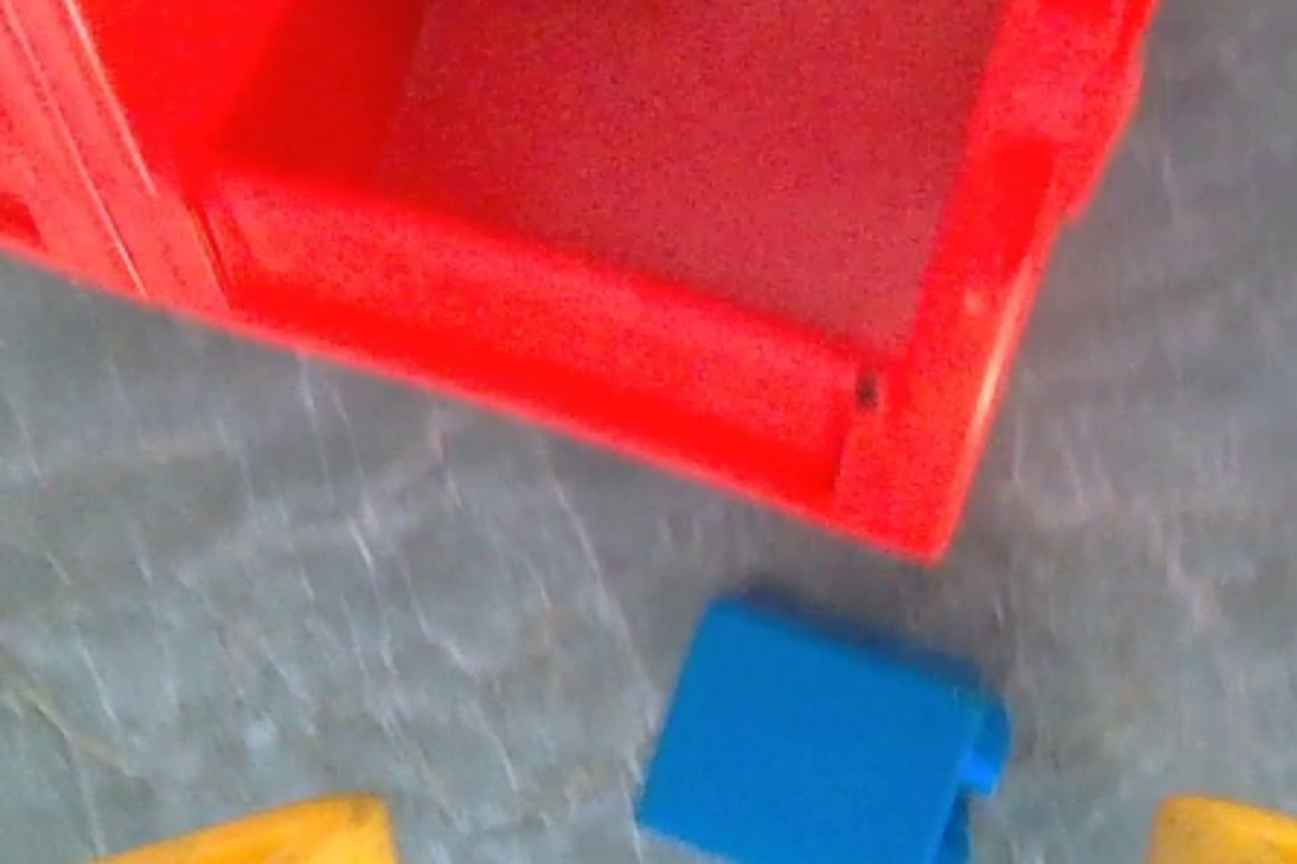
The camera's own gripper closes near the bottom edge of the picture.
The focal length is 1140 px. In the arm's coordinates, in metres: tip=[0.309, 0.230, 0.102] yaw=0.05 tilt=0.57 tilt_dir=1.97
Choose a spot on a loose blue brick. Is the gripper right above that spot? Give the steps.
Loose blue brick: at (821, 757)
Going straight down, the gripper lands at: (858, 732)
Offset right in the picture: about -0.005 m
Offset up in the picture: about -0.003 m
Picture right, in the arm's axes = (cos(yaw), sin(yaw)) = (cos(0.05), sin(0.05)) = (0.999, 0.050)
Picture up, in the arm's axes = (-sin(yaw), cos(yaw)) = (-0.050, 0.999)
Move = offset right * picture right + offset up * picture up = -0.005 * (0.999, 0.050) + (-0.003) * (-0.050, 0.999) = (-0.005, -0.003) m
New position = tip + move = (0.309, 0.230) + (-0.005, -0.003) = (0.304, 0.227) m
Length of the move = sqrt((-0.005)^2 + (-0.003)^2) = 0.006 m
Lined up (within 0.02 m)? 0.006 < 0.02, so yes
